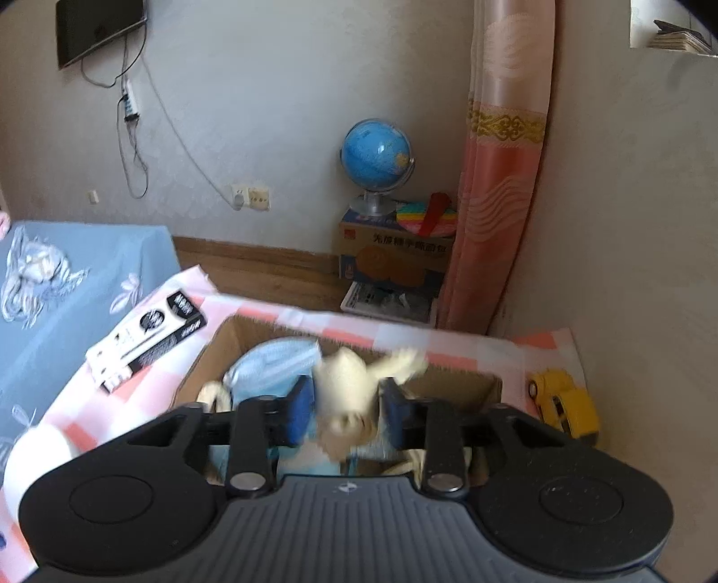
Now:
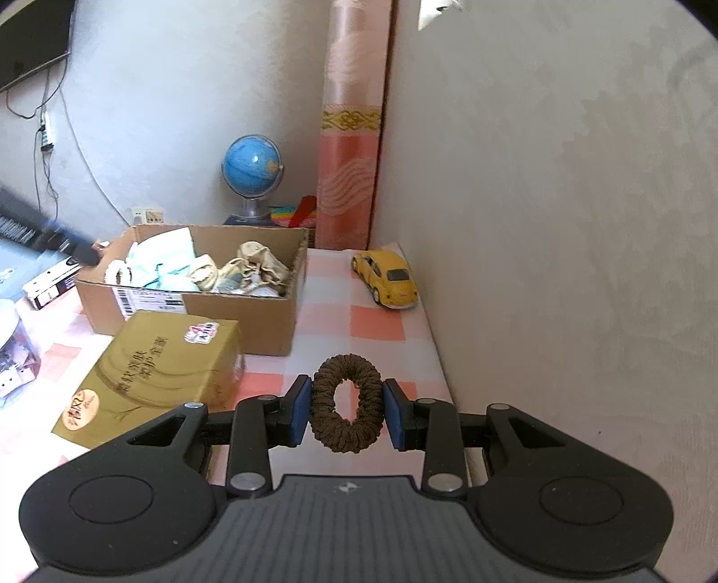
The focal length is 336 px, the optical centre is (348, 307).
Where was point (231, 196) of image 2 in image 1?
[350, 184]
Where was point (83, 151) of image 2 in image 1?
[173, 122]
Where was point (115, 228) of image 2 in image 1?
[212, 204]
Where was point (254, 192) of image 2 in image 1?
[377, 186]
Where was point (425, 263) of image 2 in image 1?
[618, 418]
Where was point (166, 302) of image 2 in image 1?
hidden
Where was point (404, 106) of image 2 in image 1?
[598, 140]
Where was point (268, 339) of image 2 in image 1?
hidden
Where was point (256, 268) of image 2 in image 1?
hidden
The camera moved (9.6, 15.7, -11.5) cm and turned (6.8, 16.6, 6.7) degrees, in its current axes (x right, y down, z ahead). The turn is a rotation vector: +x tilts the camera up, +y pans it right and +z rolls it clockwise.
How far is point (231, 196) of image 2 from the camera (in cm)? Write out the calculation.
In image 1: (350, 184)
Lens distortion: too large to triangulate
Estimated depth ≈ 120.4 cm
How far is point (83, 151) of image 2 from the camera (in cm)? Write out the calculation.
In image 1: (173, 122)
Lens distortion: too large to triangulate
Estimated depth ≈ 100.2 cm
